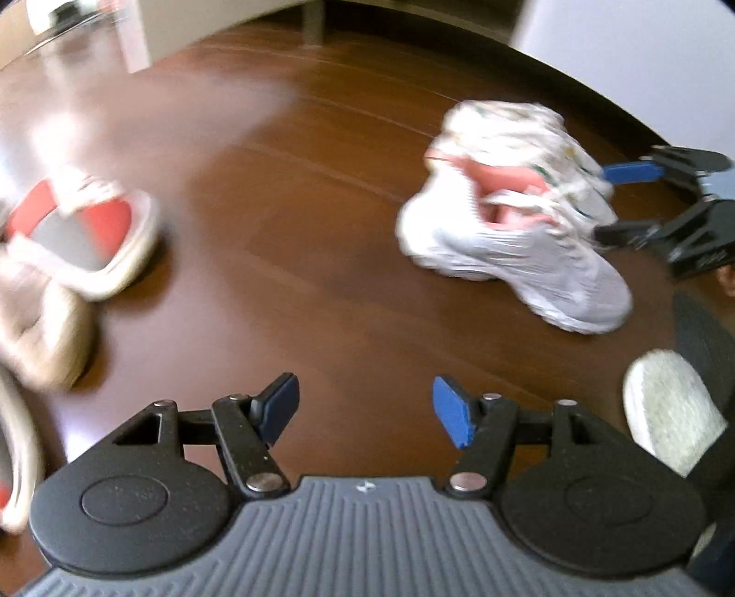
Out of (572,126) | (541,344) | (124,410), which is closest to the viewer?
(124,410)

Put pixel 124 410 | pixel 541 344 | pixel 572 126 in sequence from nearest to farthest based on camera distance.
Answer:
pixel 124 410 < pixel 541 344 < pixel 572 126

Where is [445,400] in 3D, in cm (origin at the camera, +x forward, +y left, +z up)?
(12.3, -2.9, -3.8)

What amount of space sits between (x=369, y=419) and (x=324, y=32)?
773mm

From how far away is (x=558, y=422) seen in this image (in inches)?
3.15

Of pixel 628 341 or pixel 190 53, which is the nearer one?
pixel 628 341

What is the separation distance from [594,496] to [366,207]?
0.324 meters

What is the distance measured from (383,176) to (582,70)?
402 millimetres

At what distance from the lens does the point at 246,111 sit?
1.339 feet

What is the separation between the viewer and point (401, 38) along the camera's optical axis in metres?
0.621

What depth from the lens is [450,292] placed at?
0.302 m

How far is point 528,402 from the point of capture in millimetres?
259

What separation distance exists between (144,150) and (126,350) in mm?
286

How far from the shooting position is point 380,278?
301mm

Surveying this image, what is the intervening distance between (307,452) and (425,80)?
1.929 ft

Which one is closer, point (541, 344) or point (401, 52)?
point (541, 344)

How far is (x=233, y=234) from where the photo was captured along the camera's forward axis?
30.3 cm

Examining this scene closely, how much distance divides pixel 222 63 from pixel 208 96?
149 mm

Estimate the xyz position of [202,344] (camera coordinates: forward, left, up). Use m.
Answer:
(0.248, 0.131, -0.036)

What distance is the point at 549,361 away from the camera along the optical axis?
281 millimetres

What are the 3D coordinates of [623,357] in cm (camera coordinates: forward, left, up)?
(29.3, -28.1, -6.4)

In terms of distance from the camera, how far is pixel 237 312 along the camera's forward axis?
26.7 centimetres

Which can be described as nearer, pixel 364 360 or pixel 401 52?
pixel 364 360
